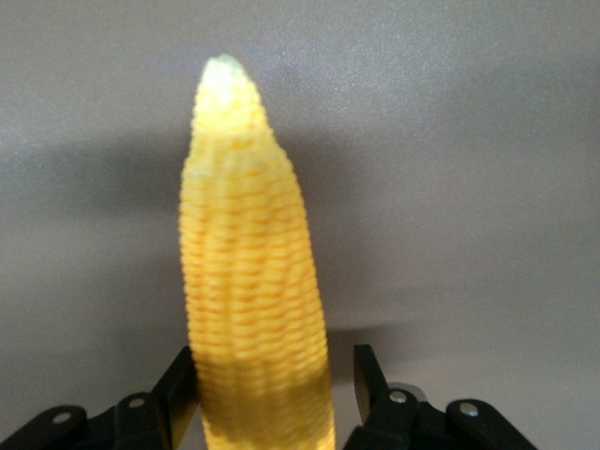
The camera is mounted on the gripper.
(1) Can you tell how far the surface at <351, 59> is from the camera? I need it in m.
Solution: It's 0.125 m away.
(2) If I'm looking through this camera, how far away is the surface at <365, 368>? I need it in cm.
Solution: The camera is 13.2 cm from the surface at <365, 368>.
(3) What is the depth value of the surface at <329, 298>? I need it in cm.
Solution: Somewhere near 15.0 cm.
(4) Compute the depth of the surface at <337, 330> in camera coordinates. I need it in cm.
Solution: The surface at <337, 330> sits about 15.5 cm away.
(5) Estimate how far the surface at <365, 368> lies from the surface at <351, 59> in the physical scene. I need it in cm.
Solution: Around 11.0 cm.
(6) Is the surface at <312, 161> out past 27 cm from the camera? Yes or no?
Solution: no
